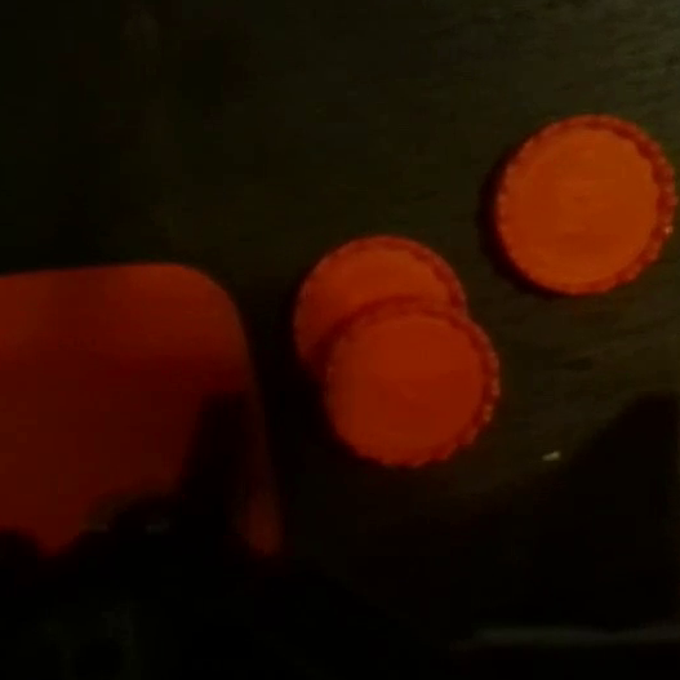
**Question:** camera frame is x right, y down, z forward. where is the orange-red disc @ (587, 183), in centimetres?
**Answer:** (4.5, -2.1, 16.4)

